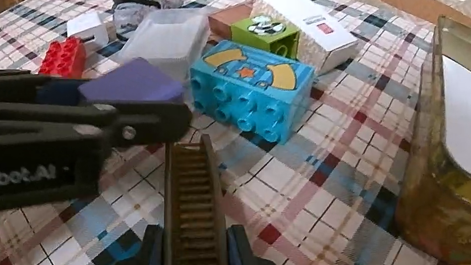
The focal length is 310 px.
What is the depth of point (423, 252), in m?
0.115
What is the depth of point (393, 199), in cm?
13.8
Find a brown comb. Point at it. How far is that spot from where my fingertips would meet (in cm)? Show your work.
Where the fingertips would meet: at (194, 240), depth ≈ 12.9 cm
Brown comb: at (194, 221), depth ≈ 12.2 cm
Ahead = object depth - fingertip depth = 12.2 - 12.9 = -0.7 cm
Right of the fingertips ≈ 0.0 cm
Down from the fingertips ≈ -1.0 cm
Straight-line distance = √(ahead² + right² + down²) = √((-0.7)² + 0.0² + (-1.0)²) = 1.2 cm
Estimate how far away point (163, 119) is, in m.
0.126
